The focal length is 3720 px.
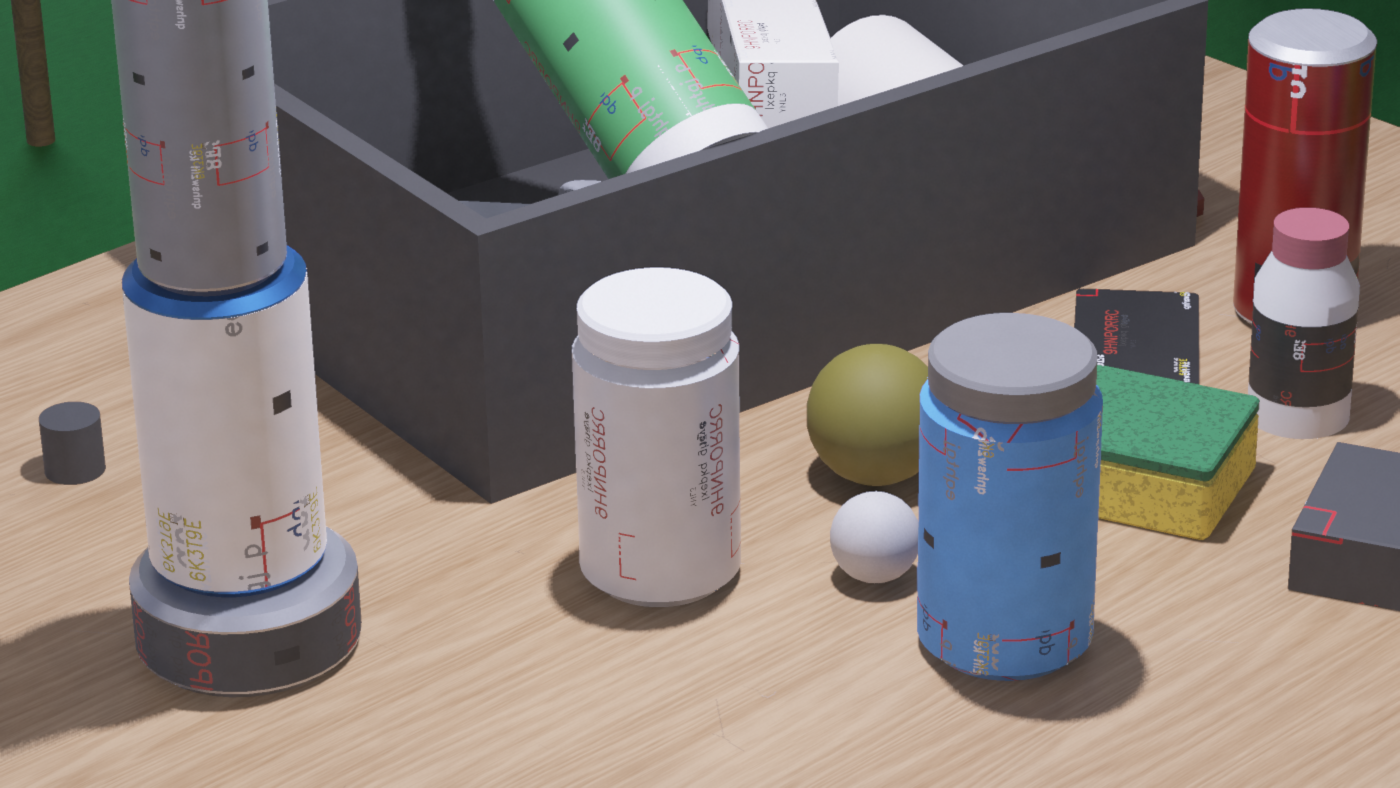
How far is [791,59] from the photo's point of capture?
1.57 meters

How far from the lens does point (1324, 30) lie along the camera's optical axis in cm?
156.0

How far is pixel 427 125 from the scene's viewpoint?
1.72 m

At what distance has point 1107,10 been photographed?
166.8 centimetres

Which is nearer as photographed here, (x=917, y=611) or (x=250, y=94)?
(x=250, y=94)

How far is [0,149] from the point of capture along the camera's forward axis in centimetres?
362.1

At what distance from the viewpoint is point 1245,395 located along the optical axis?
4.894 ft

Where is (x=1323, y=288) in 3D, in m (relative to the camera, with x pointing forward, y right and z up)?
(1.498, 0.251, 0.042)

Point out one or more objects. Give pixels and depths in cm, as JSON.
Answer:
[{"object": "cylinder", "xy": [72, 443], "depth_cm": 150.1}, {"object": "can", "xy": [1302, 131], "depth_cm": 155.4}]

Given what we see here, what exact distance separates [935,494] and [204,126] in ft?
0.96

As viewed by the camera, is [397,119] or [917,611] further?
[397,119]

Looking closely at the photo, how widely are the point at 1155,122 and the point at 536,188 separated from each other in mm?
297

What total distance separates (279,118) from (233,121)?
0.27 m

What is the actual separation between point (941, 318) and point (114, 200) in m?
2.03

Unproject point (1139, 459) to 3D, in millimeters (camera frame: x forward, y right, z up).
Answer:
(1451, 171, -26)

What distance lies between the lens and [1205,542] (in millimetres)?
1456

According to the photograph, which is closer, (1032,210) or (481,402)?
(481,402)

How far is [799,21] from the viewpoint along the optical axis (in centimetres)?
162.8
